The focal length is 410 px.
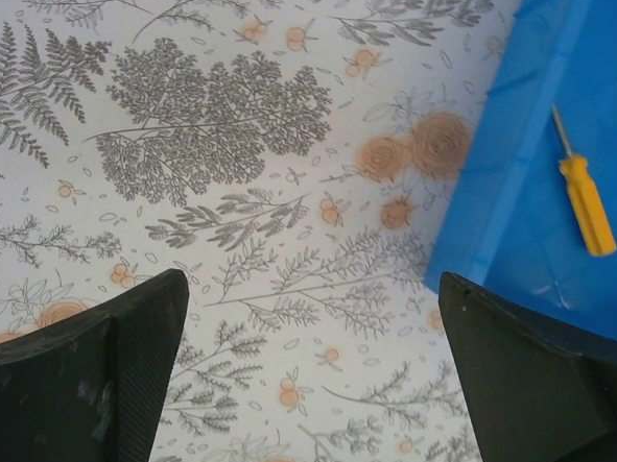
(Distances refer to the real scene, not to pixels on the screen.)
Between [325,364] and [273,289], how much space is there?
6.5 centimetres

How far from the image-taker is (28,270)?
0.888 feet

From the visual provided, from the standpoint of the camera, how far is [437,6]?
27.2 centimetres

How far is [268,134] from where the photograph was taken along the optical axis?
0.273 m

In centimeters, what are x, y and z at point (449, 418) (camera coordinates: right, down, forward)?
(10.3, 13.8, 29.8)

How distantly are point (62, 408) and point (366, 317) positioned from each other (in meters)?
0.234

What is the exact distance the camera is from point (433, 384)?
0.295 metres

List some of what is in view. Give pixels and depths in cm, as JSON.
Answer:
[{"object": "bin", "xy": [521, 175], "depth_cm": 20.3}, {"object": "screwdriver", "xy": [586, 198], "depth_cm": 27.0}]

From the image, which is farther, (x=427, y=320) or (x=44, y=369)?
(x=427, y=320)

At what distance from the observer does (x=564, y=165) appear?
0.899 feet

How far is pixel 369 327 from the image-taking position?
0.946ft

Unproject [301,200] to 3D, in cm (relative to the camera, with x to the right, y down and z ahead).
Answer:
(-0.5, -2.1, 27.8)

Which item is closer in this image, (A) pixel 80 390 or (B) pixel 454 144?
(A) pixel 80 390

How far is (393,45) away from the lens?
0.273m

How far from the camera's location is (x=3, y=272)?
27.0cm

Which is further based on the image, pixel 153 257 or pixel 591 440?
pixel 153 257

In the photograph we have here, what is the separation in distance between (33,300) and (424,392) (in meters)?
0.279

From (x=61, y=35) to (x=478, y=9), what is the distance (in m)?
0.276
